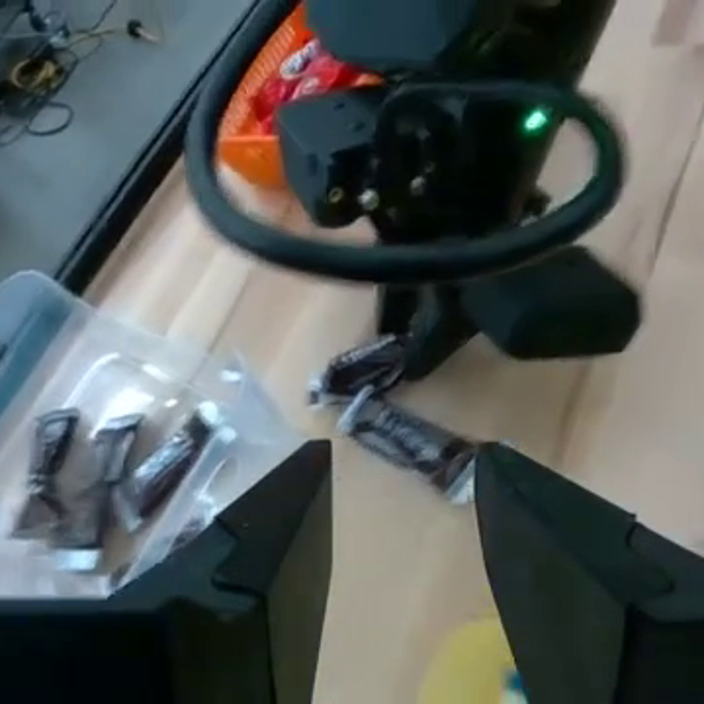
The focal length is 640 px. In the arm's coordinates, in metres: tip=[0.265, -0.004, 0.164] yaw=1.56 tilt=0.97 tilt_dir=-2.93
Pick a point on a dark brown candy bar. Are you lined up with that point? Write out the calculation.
Dark brown candy bar: pixel (413, 442)
Spot straight below the gripper: (515, 639)
Error right in the image ≈ -0.033 m
Error up in the image ≈ 0.085 m
Image right, in the arm's axes = (cos(yaw), sin(yaw)) = (cos(1.56), sin(1.56)) = (0.011, 1.000)
Image up, in the arm's axes = (-sin(yaw), cos(yaw)) = (-1.000, 0.011)
Move = error right · image right + error up · image up = -0.033 · (0.011, 1.000) + 0.085 · (-1.000, 0.011) = (-0.085, -0.032) m
New position = tip + move = (0.265, -0.004) + (-0.085, -0.032) = (0.180, -0.036) m
Length of the move = √((-0.085)² + (-0.032)²) = 0.091 m
Lined up (within 0.02 m)? 0.091 ≥ 0.02, so no
